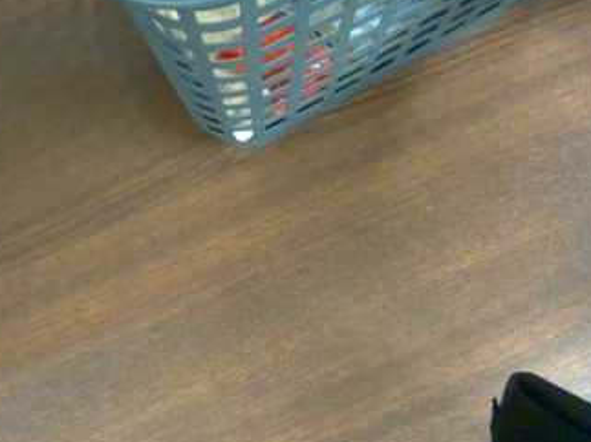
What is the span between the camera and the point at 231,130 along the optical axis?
0.48m

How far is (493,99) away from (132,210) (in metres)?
0.34

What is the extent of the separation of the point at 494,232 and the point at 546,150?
0.301ft

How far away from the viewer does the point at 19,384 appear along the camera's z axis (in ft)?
1.56

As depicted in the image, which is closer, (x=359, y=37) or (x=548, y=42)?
(x=359, y=37)

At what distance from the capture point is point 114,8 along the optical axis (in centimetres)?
60.5

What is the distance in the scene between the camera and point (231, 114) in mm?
453

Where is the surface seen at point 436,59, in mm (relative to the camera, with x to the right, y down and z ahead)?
(131, -154, 583)

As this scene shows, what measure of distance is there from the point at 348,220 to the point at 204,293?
14.0cm

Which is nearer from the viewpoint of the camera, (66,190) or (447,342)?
(447,342)

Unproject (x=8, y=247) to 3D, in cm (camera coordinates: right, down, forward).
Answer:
(-26.4, 2.5, 51.6)

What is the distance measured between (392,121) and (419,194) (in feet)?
0.24

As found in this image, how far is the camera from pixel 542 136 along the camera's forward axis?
21.91 inches

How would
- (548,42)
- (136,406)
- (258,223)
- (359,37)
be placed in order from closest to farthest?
1. (359,37)
2. (136,406)
3. (258,223)
4. (548,42)

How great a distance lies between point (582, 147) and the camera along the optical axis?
1.815ft

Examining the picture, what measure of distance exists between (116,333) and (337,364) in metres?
0.18

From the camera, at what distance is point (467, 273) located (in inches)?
20.27

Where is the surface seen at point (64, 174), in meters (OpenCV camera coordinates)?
(-0.219, -0.044, 0.541)

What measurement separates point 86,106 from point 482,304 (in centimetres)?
40.2

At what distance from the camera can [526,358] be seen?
19.42 inches

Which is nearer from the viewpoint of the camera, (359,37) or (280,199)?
(359,37)

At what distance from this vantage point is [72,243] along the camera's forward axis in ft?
1.70

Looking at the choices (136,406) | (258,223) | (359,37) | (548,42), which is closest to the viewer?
(359,37)
